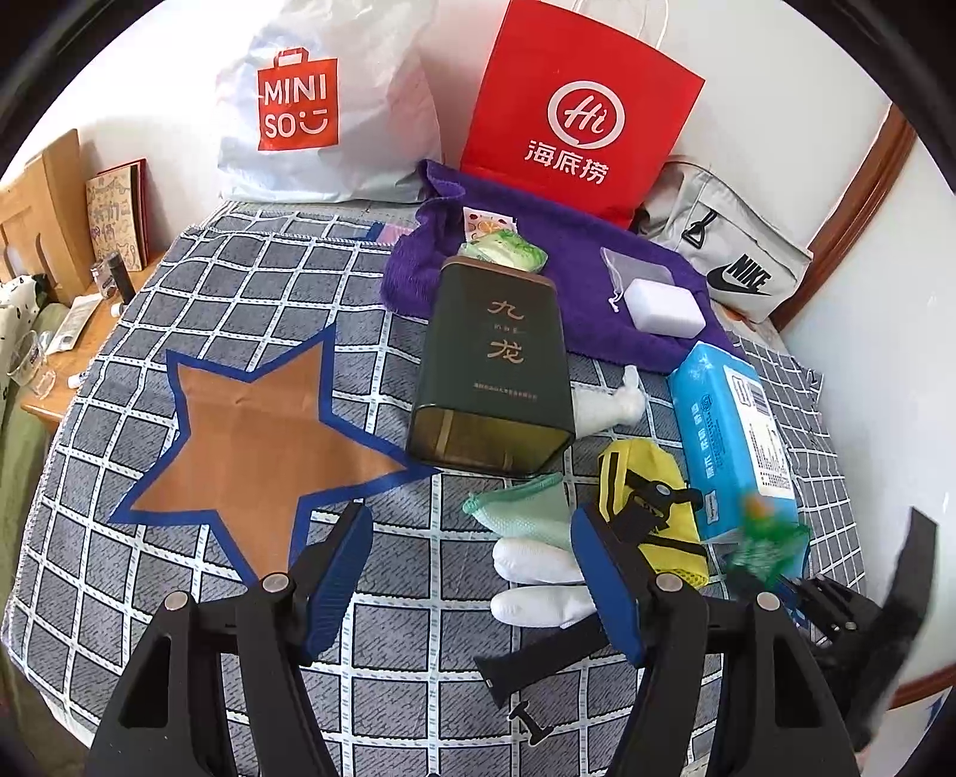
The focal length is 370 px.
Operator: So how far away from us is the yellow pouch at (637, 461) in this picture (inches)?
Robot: Somewhere near 9 in.
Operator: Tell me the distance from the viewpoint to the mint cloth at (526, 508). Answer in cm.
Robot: It's about 19 cm away.
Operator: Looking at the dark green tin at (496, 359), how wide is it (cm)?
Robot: Something like 8 cm.
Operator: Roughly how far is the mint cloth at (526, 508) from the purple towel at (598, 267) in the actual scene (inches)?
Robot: They're about 12 in apart.
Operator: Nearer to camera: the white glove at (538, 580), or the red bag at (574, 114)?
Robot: The white glove is closest.
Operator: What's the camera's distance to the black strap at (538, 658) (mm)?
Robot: About 157 mm from the camera.
